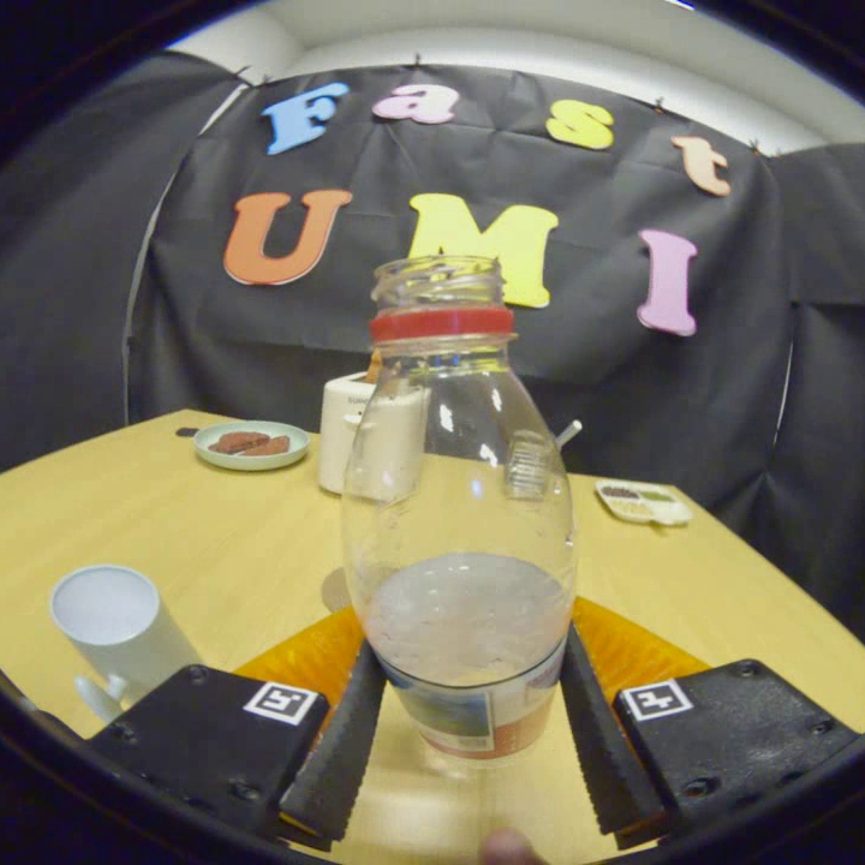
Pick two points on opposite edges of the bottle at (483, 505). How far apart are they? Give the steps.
Physical span ≈ 5.6 cm
Endpoints: (343, 513), (571, 501)
Apparent span = √((571 - 343)² + (513 - 501)²) = 228 px
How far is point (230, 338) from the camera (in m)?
0.779
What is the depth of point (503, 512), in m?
0.085
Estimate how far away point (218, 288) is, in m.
0.757
